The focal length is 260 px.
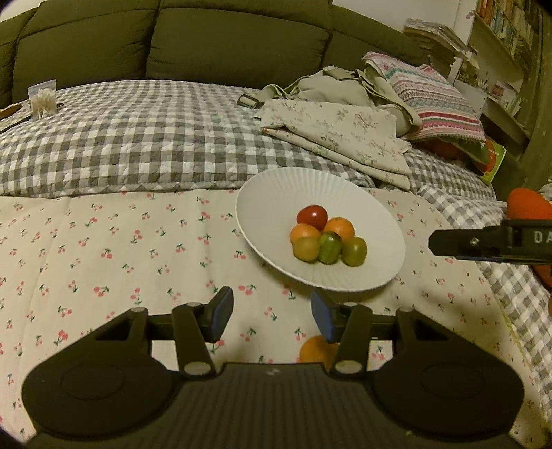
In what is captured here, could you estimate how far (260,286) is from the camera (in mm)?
258

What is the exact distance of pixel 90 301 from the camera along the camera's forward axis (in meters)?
0.20

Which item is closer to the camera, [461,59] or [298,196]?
[298,196]

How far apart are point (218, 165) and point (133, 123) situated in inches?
6.34

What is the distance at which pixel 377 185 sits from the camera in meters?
0.46

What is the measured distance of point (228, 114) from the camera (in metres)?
0.45

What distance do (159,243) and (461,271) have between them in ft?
1.37

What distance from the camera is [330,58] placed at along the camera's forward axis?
28.68 inches

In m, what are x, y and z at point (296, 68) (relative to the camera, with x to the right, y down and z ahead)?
(0.075, -0.522, 0.700)

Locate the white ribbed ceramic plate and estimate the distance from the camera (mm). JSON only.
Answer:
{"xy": [386, 221], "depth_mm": 329}

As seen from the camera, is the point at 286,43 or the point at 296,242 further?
the point at 286,43

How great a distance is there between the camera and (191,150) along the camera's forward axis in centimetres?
34.1

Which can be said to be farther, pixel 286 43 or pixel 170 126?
pixel 286 43

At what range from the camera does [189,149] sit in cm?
34.0

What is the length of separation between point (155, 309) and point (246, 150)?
261mm

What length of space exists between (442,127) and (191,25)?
2.578ft

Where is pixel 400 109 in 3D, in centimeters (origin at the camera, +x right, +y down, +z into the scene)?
(30.9, -29.7, 51.7)

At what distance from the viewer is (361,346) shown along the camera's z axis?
2.76 inches
